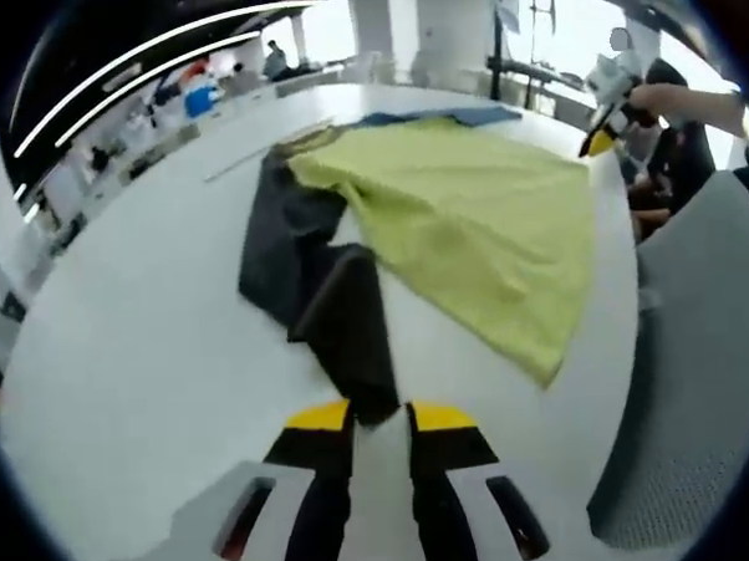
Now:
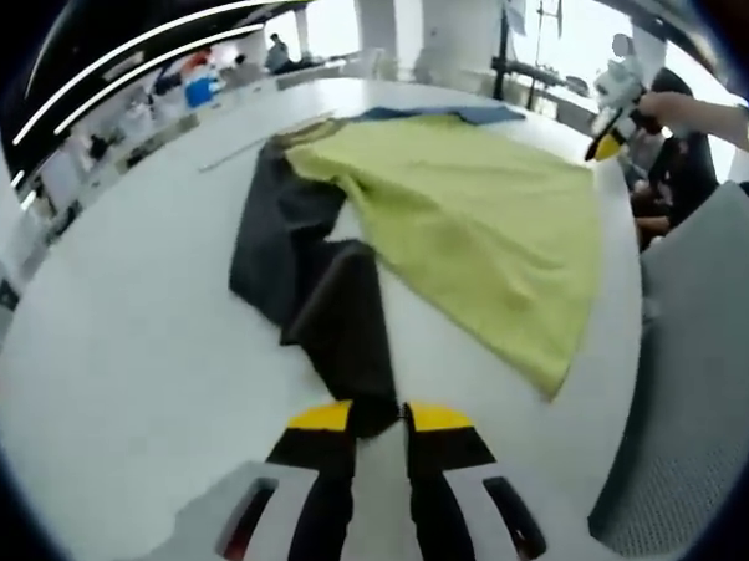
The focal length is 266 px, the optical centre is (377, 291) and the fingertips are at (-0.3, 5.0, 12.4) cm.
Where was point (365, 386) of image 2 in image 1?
[367, 379]
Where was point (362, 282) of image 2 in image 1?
[363, 285]
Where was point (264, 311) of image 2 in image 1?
[272, 313]
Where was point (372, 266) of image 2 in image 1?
[372, 269]
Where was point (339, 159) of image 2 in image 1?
[339, 166]
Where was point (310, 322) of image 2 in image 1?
[315, 321]
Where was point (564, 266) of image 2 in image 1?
[558, 261]
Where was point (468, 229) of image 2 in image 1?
[463, 229]
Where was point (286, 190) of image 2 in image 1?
[290, 198]
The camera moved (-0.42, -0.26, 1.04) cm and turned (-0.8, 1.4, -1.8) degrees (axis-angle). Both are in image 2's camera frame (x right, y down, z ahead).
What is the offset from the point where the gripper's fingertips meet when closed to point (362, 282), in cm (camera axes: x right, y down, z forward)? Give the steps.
Match in image 1: (363, 285)
Lens distortion: small
With the camera's turn undone = (363, 285) rotated by (0.8, -1.4, 1.8) degrees = (357, 281)
Shift in x = 357 - 362 = -5 px, too small to triangulate
Estimated depth ≈ 15.1 cm
Right of the camera = (x - centre x) · depth / focal length = (362 - 377) · 15.1 / 266 = -0.9 cm
Down from the camera = (y - centre y) · depth / focal length = (282 - 291) · 15.1 / 266 = -0.5 cm
Offset = (right, down, depth) - fingertips = (-0.9, -0.5, 15.1) - (-0.3, 5.0, 12.4) = (-0.6, -5.5, 2.7) cm
Between the fingers? no
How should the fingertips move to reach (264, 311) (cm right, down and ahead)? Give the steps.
Match in image 1: (272, 313)
Lens distortion: small
With the camera's turn undone = (272, 313) rotated by (0.8, -1.4, 1.8) degrees = (264, 306)
Shift in y = 306 - 311 = -5 px, too small to triangulate
Estimated depth ≈ 15.6 cm
Right of the camera ≈ -7.1 cm
Down from the camera ≈ 1.3 cm
Offset = (right, down, depth) - fingertips = (-7.1, 1.3, 15.6) - (-0.3, 5.0, 12.4) = (-6.8, -3.7, 3.2) cm
Between the fingers? no
